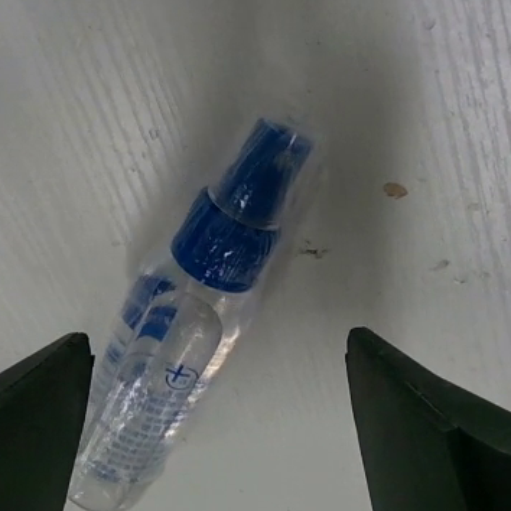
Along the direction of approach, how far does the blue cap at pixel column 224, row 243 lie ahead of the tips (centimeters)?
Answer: 0.6 centimeters
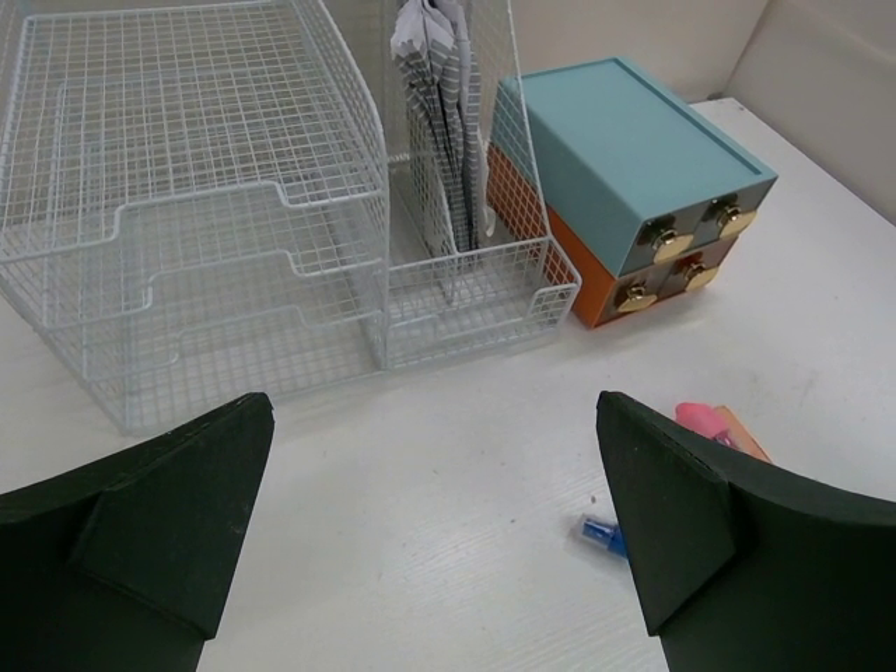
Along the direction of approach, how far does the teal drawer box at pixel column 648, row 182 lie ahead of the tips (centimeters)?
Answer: 32.1 centimeters
